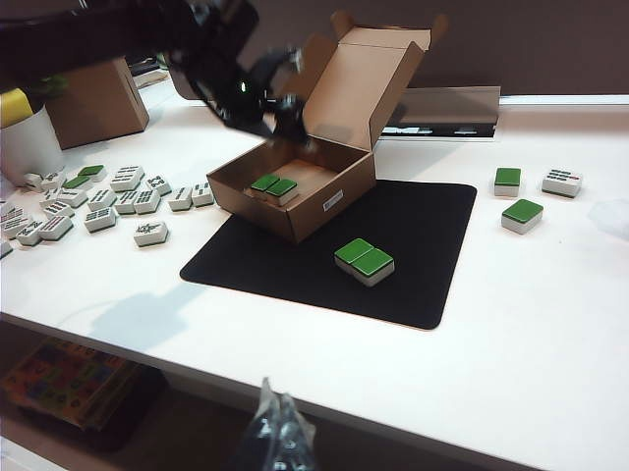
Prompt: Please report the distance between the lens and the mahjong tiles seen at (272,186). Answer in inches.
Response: Close to 28.7 in.

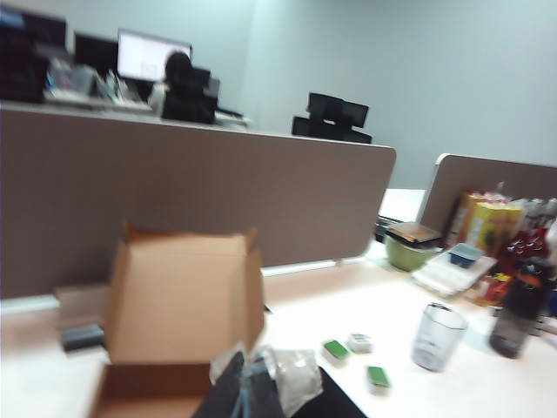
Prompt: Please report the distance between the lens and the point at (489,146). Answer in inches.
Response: Close to 107.8 in.

